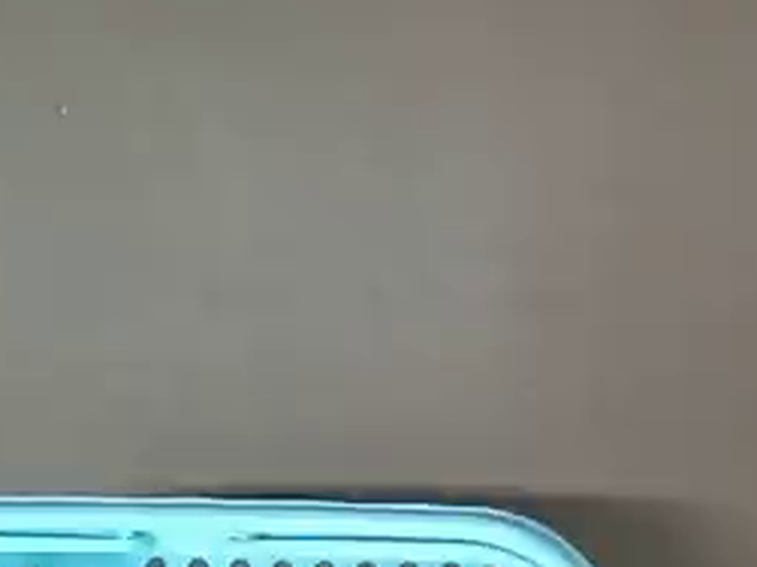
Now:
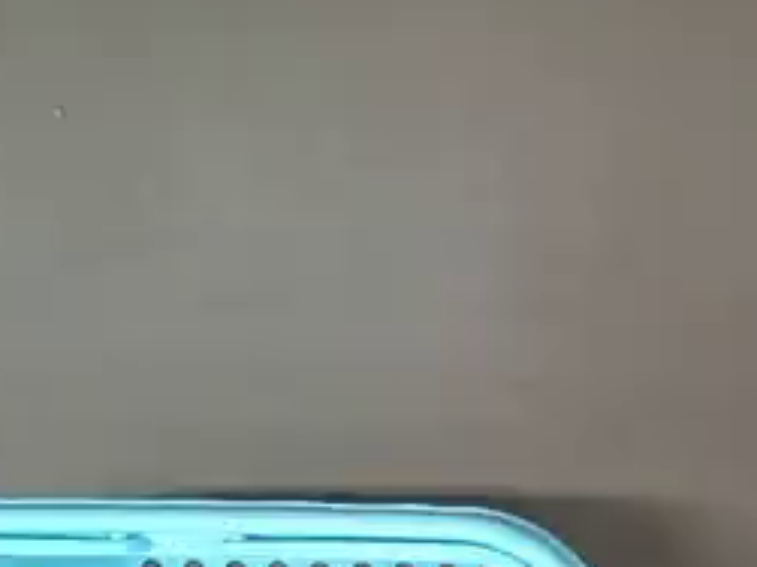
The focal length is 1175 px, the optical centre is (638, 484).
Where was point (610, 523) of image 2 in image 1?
[615, 523]
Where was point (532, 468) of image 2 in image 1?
[537, 468]
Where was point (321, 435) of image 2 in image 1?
[326, 434]
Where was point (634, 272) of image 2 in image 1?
[640, 273]
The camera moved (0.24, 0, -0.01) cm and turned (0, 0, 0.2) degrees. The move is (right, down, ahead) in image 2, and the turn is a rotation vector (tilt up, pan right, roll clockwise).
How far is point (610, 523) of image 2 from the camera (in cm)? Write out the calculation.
In image 1: (615, 523)
Lens distortion: small
With the camera's turn undone = (615, 523) rotated by (0, 0, -0.2) degrees = (615, 523)
Shift in x = 615 - 610 = 5 px, too small to triangulate
Estimated depth: about 60.1 cm
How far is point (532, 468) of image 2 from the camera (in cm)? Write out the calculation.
In image 1: (537, 468)
Lens distortion: small
With the camera's turn undone = (537, 468) rotated by (0, 0, -0.2) degrees = (537, 468)
Shift in x = 537 - 532 = 5 px, too small to triangulate
Estimated depth: about 59.8 cm
